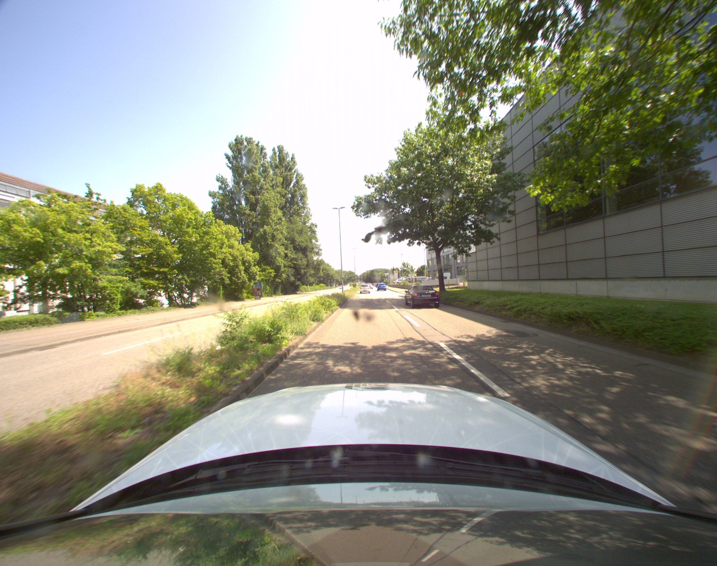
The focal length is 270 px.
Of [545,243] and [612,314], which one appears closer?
[612,314]

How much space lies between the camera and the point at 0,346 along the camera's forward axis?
903 cm

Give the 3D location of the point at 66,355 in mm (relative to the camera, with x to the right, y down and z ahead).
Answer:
(-8278, 2036, 7470)

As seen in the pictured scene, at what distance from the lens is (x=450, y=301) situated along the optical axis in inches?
691

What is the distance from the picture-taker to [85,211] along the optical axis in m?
15.3

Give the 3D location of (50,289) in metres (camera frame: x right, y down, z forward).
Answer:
(-16.93, 0.45, 14.51)

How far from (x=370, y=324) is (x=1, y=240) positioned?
1868 cm

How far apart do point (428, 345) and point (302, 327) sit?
355cm

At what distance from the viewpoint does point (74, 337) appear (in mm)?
10278

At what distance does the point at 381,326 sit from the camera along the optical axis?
9447 millimetres

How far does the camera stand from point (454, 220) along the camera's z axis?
769 inches

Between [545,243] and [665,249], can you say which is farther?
[545,243]

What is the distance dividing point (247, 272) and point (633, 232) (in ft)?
113

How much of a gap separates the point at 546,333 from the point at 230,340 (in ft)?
27.4

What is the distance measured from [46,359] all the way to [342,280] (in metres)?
24.7

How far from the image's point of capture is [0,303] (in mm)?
11850

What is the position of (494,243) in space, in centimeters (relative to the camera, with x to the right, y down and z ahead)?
(1310, -372, 2691)

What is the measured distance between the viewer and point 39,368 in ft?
20.2

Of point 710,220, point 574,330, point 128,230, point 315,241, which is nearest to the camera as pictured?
point 574,330

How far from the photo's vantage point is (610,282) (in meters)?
14.5

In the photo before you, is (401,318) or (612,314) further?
(401,318)

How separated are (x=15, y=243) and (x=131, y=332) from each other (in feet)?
26.5

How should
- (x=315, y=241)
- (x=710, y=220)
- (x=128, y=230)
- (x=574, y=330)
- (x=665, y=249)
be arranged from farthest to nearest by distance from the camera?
(x=315, y=241) → (x=128, y=230) → (x=665, y=249) → (x=710, y=220) → (x=574, y=330)
